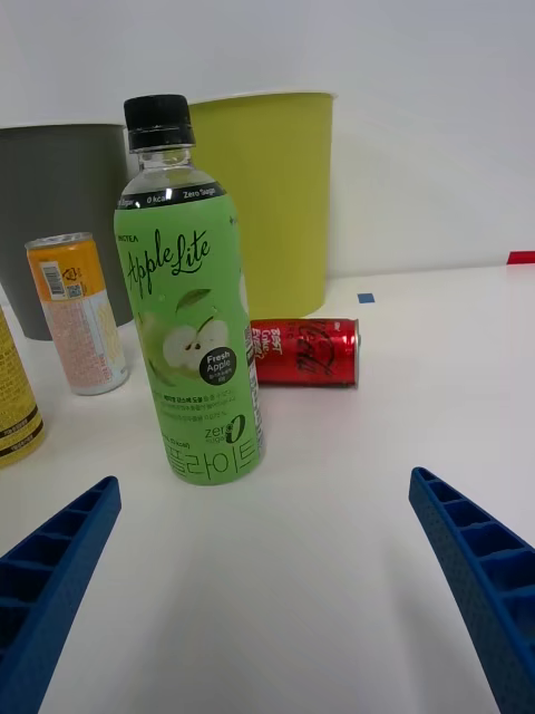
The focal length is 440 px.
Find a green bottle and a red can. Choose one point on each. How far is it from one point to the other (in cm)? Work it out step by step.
Green bottle: pixel (190, 325), depth ≈ 21.9 cm
Red can: pixel (303, 353), depth ≈ 34.2 cm
Offset across the image ≈ 6.8 cm
Depth offset = 34.2 − 21.9 = 12.3 cm
Distance = √(offset across the image² + depth offset²) = √(6.8² + 12.3²) = 14.1 cm
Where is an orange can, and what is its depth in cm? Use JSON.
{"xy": [77, 312], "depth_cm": 35.5}
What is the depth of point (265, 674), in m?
0.17
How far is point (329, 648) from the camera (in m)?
0.17
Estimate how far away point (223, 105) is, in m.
0.40
